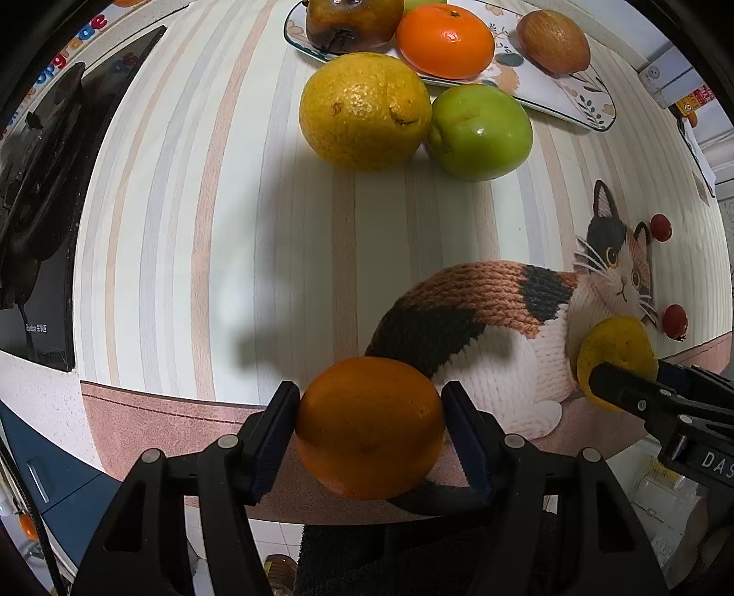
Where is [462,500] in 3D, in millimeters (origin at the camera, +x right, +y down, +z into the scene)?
(59, 121, 143)

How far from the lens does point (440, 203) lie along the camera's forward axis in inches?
5.62

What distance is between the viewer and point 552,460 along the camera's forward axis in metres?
0.06

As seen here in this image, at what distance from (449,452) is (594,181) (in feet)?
0.74

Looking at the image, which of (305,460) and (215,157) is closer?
(305,460)

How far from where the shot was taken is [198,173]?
13.5 cm

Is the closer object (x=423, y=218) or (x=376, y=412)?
(x=376, y=412)

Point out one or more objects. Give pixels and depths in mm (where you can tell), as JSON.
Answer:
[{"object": "orange", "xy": [369, 428], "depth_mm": 91}, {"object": "striped tablecloth", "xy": [192, 229], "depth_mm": 136}, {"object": "tangerine", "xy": [443, 40]}, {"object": "lemon", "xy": [364, 109], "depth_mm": 88}, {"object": "patterned plate", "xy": [555, 93]}, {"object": "small brown fruit", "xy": [553, 42]}]

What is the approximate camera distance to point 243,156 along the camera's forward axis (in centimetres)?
13.7

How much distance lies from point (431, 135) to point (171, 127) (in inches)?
7.17

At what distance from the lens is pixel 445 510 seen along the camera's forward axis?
0.14m

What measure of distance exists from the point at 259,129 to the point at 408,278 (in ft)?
0.42

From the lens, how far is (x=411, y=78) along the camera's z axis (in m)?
0.09

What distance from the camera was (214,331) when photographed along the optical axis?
137 millimetres

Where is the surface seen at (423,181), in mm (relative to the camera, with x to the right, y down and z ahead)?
(30, -72, 142)

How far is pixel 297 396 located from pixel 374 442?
0.125 ft

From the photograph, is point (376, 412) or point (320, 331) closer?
point (376, 412)

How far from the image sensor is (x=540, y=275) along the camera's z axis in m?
0.15
